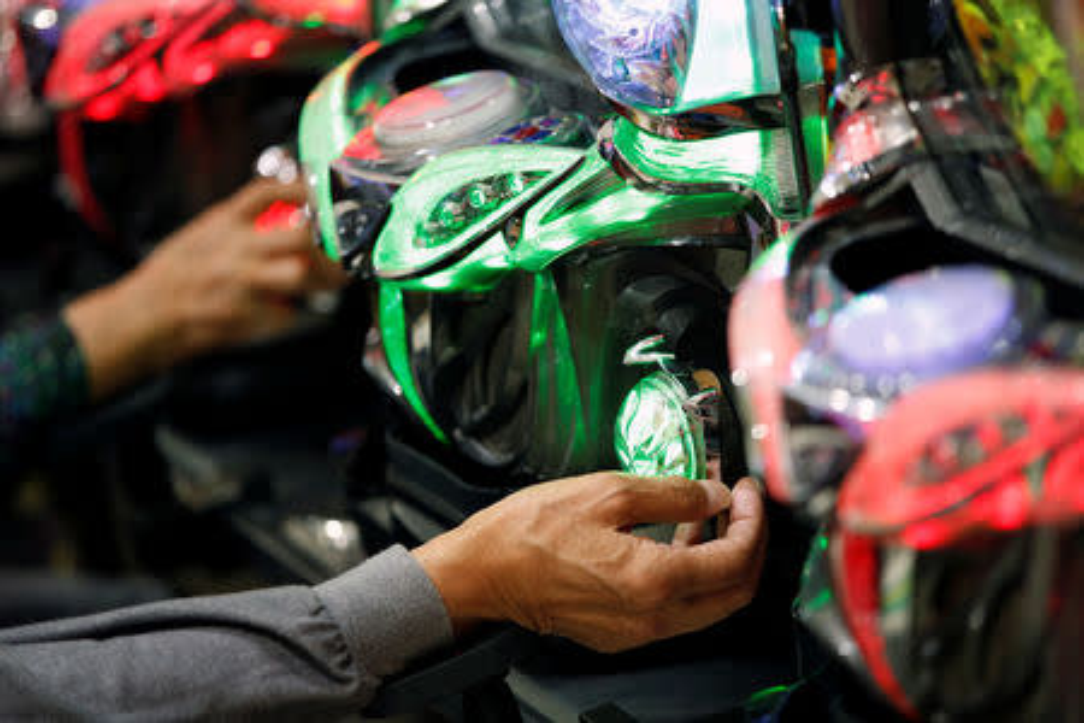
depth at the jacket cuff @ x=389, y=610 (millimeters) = 908
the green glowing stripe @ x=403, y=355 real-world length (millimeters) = 81
